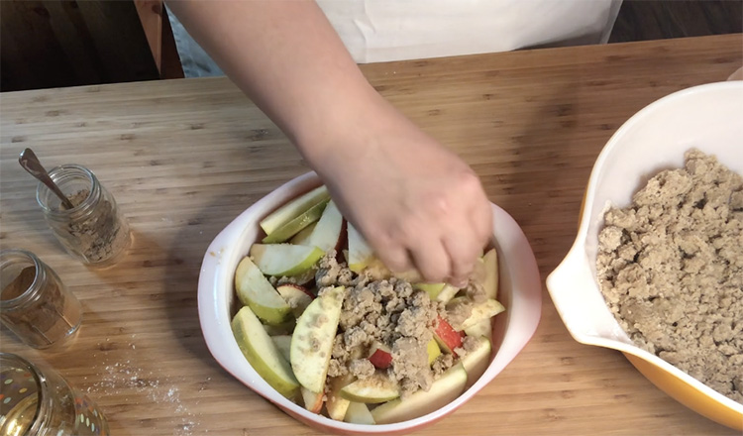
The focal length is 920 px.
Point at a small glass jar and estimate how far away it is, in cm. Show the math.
Position in the image: (85, 218)
Edge pixels: (52, 169), (116, 261)
Size in pixels = √((116 − 52)² + (261 − 169)²) = 112 px
True size ≈ 8.4 cm
Depth = focal length × true size ÷ size in pixels = 920 × 8.4 ÷ 112 = 69.0 cm
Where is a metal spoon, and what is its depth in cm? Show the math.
Position in the image: (42, 174)
Edge pixels: (21, 152), (72, 208)
Size in pixels = √((72 − 21)² + (208 − 152)²) = 76 px
True size ≈ 5.4 cm
Depth = focal length × true size ÷ size in pixels = 920 × 5.4 ÷ 76 = 65.4 cm
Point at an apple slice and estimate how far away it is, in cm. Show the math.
Position in the image: (316, 339)
Edge pixels: (304, 386), (330, 288)
Size in pixels = √((330 − 304)² + (386 − 288)²) = 101 px
True size ≈ 6.8 cm
Depth = focal length × true size ÷ size in pixels = 920 × 6.8 ÷ 101 = 61.9 cm
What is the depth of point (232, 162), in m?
0.762
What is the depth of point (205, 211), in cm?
73.8
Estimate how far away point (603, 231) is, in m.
0.651
